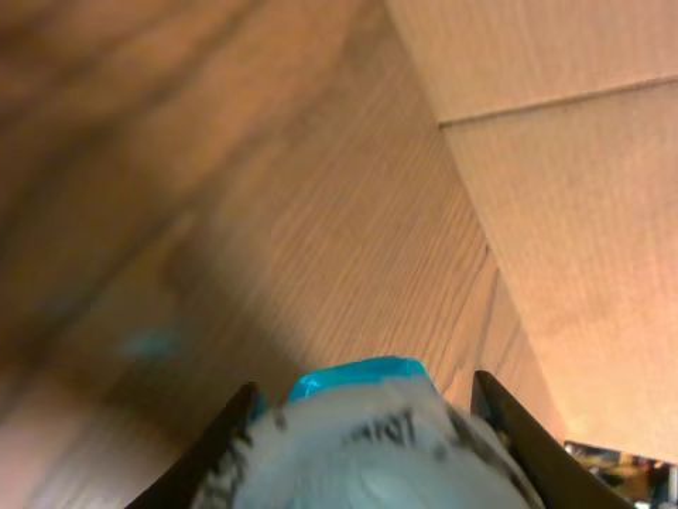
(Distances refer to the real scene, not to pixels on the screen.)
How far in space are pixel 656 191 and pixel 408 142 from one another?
0.14 meters

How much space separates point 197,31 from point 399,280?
0.14 metres

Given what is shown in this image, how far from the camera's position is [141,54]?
132 millimetres

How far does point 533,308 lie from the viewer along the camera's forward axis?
35.3 centimetres

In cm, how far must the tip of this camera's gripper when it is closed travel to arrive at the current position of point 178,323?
6.9

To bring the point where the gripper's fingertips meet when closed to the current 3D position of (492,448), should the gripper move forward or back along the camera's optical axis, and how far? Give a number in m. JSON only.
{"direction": "back", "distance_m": 0.029}

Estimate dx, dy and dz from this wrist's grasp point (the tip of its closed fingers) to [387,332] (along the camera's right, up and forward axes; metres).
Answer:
(0.020, -0.003, 0.126)

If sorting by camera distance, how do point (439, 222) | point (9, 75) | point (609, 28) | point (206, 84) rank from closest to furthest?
point (9, 75), point (206, 84), point (609, 28), point (439, 222)

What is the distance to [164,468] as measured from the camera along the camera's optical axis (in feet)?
0.44

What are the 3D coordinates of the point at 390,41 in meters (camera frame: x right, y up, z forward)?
(0.027, 0.109, 0.232)

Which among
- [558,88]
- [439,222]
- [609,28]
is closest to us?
[609,28]

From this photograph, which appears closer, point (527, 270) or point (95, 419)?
point (95, 419)

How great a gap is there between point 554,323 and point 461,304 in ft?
0.40

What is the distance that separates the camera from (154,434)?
0.431 ft

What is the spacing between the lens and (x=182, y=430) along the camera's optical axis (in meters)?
0.14

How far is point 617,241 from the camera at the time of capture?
10.91 inches

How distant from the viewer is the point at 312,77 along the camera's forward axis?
186mm

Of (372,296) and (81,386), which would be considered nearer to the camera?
(81,386)

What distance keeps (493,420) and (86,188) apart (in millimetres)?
110

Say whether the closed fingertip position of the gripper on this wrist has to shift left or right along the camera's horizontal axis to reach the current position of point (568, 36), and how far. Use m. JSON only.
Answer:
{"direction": "right", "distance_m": 0.105}

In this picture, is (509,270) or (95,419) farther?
(509,270)

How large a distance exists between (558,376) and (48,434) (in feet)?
1.32

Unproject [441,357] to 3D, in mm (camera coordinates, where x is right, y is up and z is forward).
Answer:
(59, -59, 262)

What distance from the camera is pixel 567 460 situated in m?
0.06

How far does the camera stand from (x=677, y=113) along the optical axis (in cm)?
21.4

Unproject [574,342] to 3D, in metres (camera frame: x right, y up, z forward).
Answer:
(0.191, -0.072, 0.363)

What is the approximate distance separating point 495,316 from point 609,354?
11.4 cm
